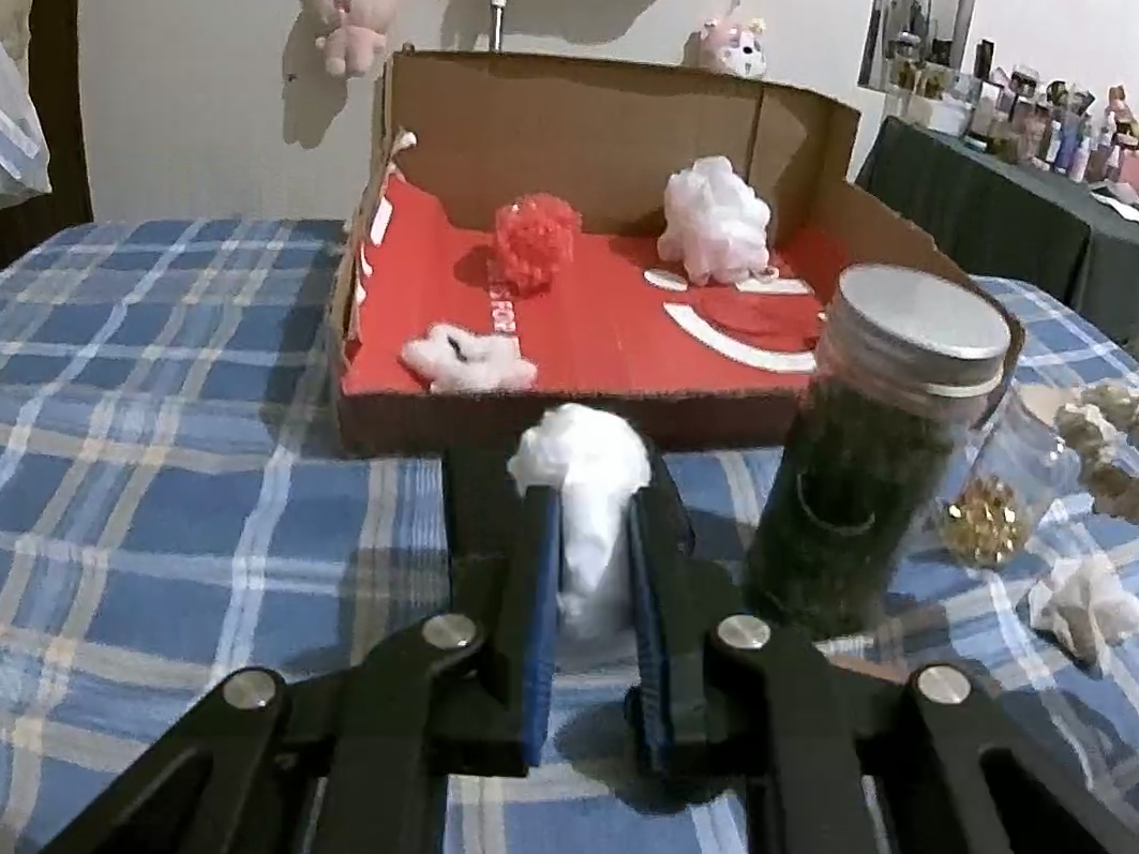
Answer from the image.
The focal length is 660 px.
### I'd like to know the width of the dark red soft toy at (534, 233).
around 4.9 centimetres

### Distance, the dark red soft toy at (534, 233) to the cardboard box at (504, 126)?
around 11.2 centimetres

